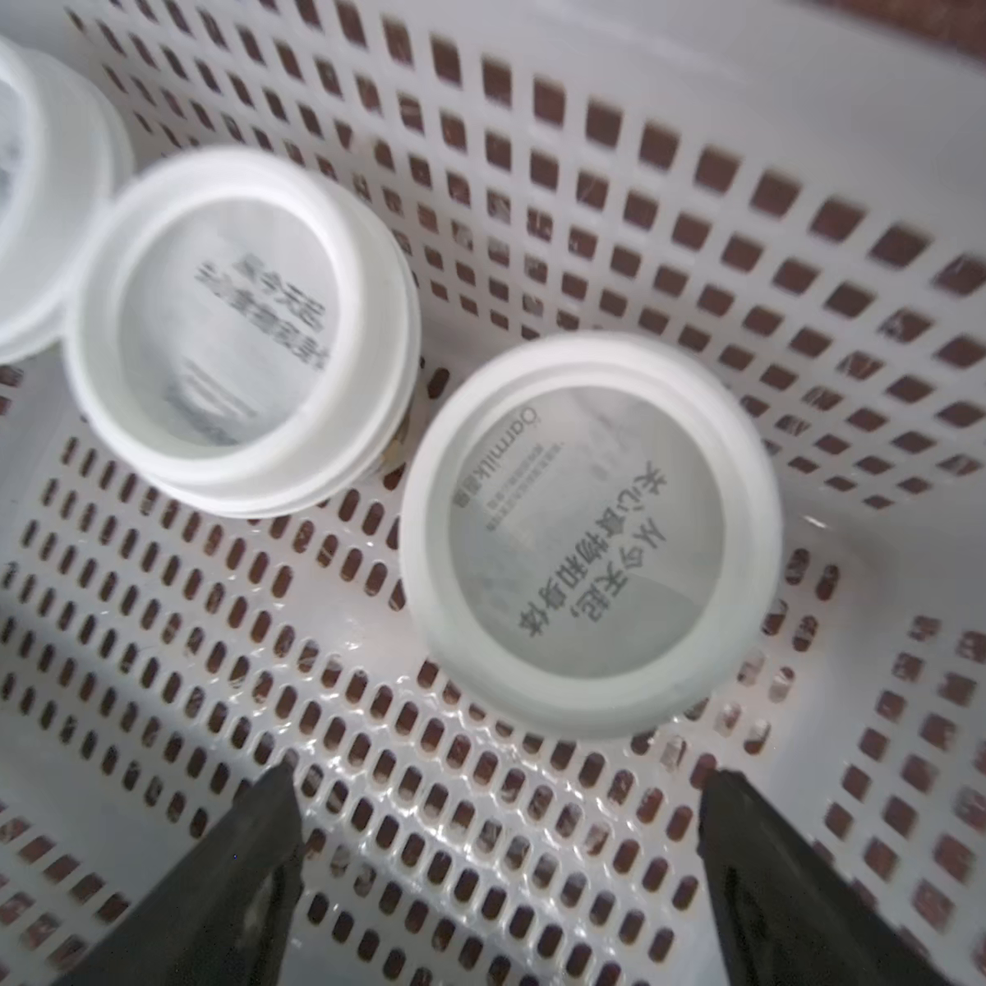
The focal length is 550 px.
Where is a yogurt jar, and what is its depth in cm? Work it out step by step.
Location: (594, 515)
Edge pixels: (402, 526), (780, 544)
Apparent span = √((780 − 402)² + (544 − 526)²) = 378 px
True span ≈ 6.5 cm
Depth = focal length × true span / apparent span = 550 × 6.5 / 378 = 9.5 cm
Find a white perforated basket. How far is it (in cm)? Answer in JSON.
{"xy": [983, 292], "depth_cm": 8.9}
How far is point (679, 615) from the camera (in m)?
0.10
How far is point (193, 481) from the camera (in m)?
0.11
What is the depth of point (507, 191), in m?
0.12
